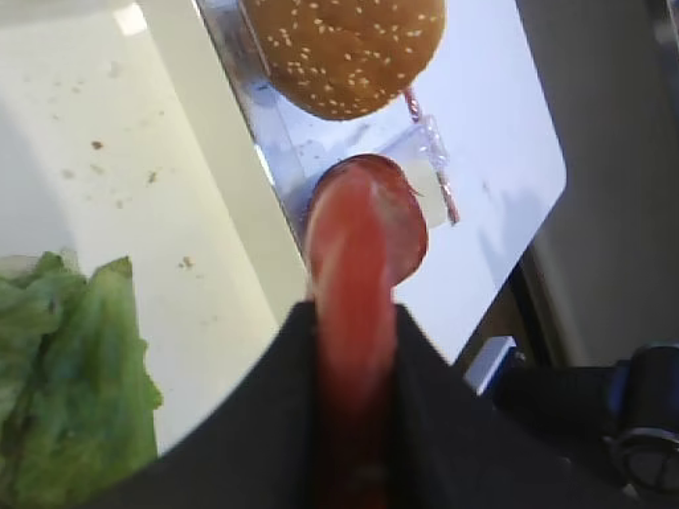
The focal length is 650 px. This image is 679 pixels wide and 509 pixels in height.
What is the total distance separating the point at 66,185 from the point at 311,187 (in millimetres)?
129

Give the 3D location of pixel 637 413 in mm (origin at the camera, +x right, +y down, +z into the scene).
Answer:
(205, 109, 459)

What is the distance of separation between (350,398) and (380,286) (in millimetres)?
17

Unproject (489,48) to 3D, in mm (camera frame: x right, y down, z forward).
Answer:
(132, -182, 560)

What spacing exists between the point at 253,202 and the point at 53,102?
0.305 feet

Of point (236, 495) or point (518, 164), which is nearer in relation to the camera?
point (236, 495)

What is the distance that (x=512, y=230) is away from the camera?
0.556 m

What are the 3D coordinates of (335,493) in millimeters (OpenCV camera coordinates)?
(-1, 35, 99)

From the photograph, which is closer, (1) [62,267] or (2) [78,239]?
(1) [62,267]

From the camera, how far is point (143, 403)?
8.33 inches

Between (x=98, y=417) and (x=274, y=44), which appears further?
(x=274, y=44)

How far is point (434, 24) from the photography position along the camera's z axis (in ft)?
0.864

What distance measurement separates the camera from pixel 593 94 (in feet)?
4.352

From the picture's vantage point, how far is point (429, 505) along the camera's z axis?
61 millimetres

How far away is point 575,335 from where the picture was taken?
1.776 metres

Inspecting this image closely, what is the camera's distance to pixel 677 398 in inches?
18.07

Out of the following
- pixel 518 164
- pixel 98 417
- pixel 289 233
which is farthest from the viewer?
pixel 518 164

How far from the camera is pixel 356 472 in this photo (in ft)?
0.319

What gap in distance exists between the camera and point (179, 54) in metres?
0.276

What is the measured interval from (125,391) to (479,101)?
1.350 feet

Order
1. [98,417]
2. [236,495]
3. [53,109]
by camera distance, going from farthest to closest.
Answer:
1. [53,109]
2. [98,417]
3. [236,495]

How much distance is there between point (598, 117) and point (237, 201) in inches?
48.70
